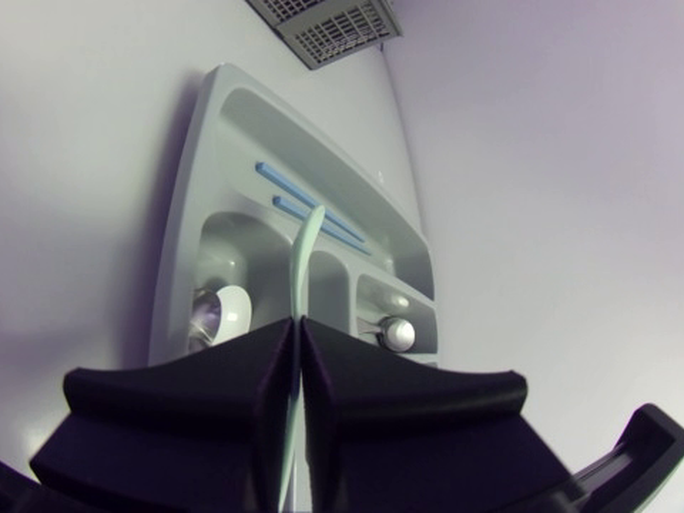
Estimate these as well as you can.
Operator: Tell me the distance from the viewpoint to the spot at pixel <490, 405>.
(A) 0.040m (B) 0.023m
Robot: A
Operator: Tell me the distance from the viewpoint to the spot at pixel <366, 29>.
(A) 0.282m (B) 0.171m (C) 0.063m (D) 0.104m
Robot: A
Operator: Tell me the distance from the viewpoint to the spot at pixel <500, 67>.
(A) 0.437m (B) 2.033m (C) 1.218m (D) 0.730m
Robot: D
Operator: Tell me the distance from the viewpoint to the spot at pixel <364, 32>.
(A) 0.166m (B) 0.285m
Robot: B
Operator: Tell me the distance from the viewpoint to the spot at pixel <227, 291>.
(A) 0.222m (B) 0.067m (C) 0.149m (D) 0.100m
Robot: C
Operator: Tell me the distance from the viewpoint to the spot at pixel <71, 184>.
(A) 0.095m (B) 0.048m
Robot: A
